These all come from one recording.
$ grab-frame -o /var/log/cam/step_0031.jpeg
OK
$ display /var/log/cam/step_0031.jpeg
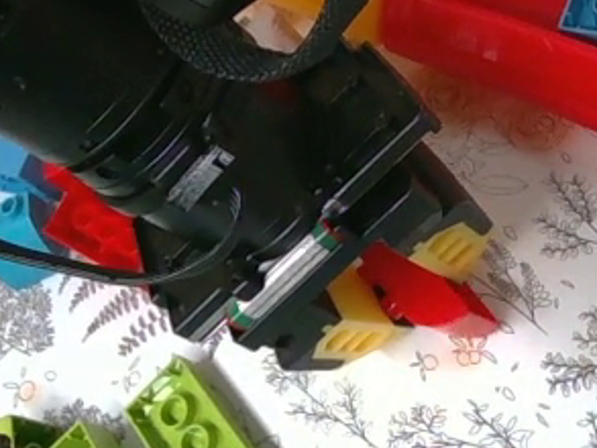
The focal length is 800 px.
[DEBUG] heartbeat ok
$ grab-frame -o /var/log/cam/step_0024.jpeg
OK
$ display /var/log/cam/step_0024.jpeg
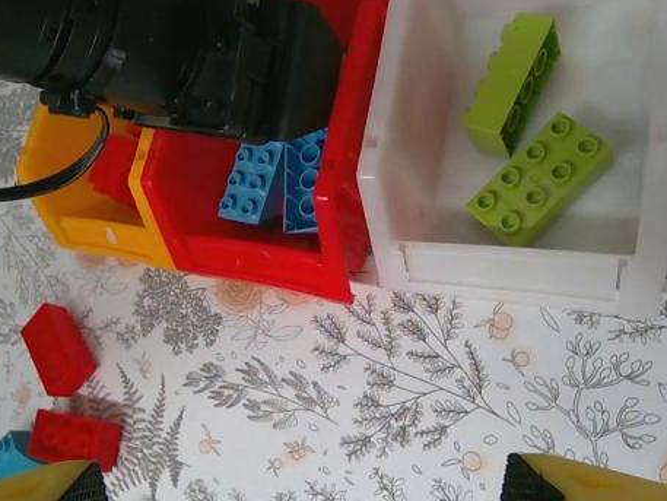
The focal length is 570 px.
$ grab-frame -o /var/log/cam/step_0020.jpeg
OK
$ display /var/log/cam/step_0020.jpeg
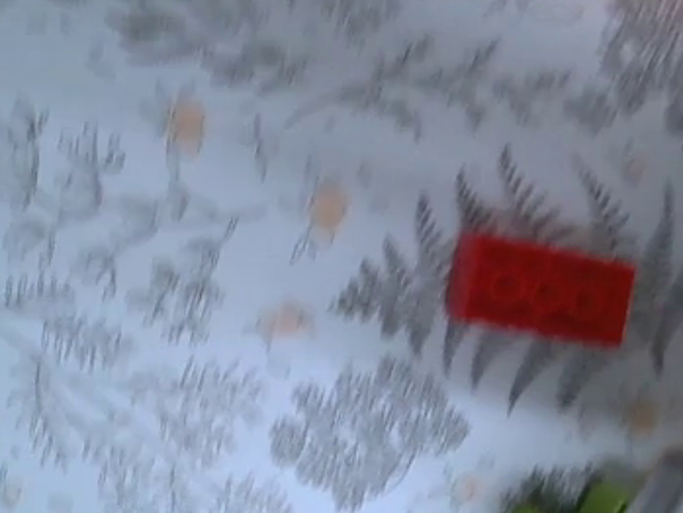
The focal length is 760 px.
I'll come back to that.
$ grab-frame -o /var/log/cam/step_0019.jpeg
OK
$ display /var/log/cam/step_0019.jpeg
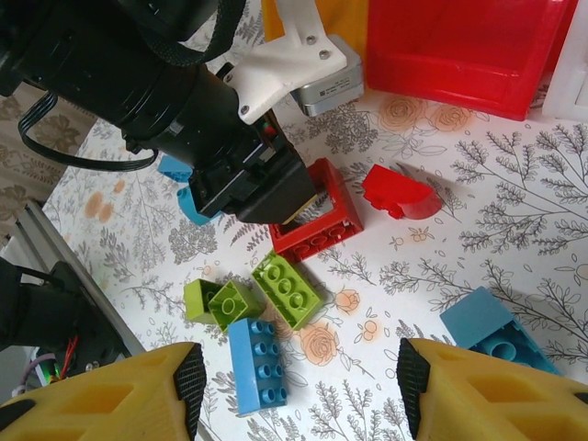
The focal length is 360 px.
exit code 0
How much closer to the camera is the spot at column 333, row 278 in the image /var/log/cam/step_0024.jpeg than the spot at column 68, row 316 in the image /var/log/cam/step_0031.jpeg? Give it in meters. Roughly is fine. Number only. 0.09
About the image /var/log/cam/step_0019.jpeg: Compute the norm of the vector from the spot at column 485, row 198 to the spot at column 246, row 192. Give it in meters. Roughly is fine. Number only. 0.16
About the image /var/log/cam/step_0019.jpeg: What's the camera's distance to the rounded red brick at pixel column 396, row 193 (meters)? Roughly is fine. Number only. 0.24
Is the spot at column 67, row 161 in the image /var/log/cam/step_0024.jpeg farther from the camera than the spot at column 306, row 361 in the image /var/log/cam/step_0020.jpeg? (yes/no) yes
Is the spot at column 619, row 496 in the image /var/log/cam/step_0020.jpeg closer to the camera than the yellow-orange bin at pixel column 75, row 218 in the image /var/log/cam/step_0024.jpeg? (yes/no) yes
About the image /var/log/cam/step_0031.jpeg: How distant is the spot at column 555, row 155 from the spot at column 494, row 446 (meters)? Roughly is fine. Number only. 0.11
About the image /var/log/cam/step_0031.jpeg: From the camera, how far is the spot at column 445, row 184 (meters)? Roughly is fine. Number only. 0.24
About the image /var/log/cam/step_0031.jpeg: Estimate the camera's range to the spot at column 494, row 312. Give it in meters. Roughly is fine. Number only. 0.29
